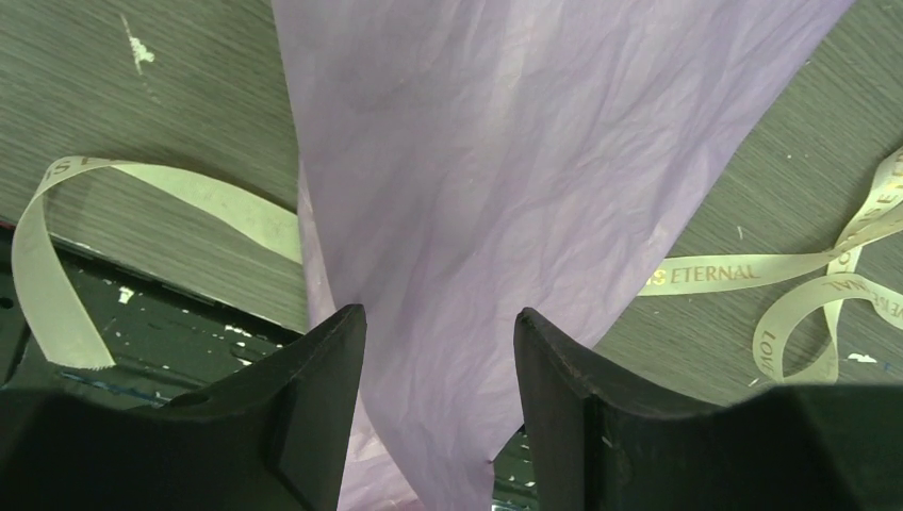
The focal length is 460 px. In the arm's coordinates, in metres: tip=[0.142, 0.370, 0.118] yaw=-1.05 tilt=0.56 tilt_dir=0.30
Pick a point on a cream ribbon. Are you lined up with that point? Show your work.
Cream ribbon: pixel (64, 330)
Going straight down, the gripper lands at: (414, 238)
Error right in the image ≈ -0.178 m
Error up in the image ≈ -0.042 m
Image right, in the arm's axes = (cos(yaw), sin(yaw)) = (cos(-1.05), sin(-1.05)) = (0.498, -0.867)
Image up, in the arm's axes = (-sin(yaw), cos(yaw)) = (0.867, 0.498)
Move = error right × image right + error up × image up = -0.178 × (0.498, -0.867) + (-0.042) × (0.867, 0.498) = (-0.125, 0.133) m
Goal = tip + move = (0.142, 0.370) + (-0.125, 0.133) = (0.017, 0.503) m
Length of the move = √((-0.125)² + 0.133²) = 0.183 m
Lined up (within 0.02 m)? 0.183 ≥ 0.02, so no
